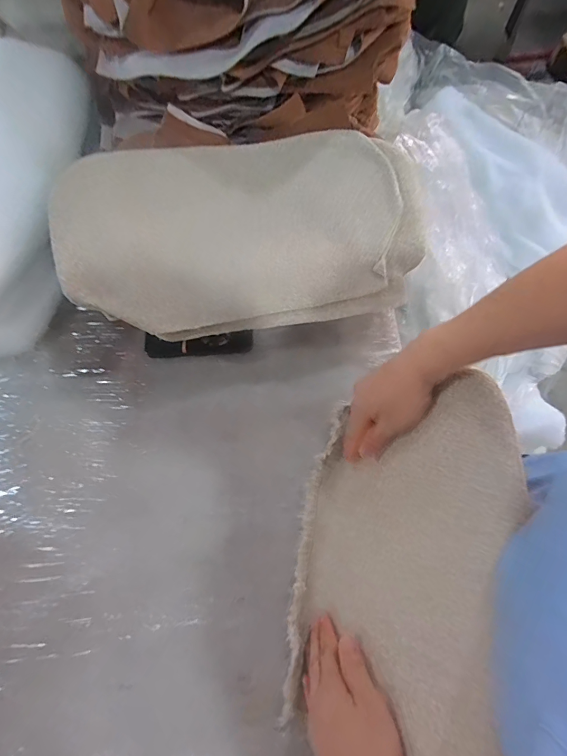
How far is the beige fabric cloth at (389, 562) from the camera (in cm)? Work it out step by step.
Edges: (471, 368), (425, 755)
Physical span ≈ 42.9 cm
Span in pixels = sqrt((471 - 425)^2 + (755 - 368)^2) = 390 px
Focal length ≈ 390 px
Distance from the camera = focal length * physical span / span in pixels = 390 * 42.9 / 390 = 42.9 cm
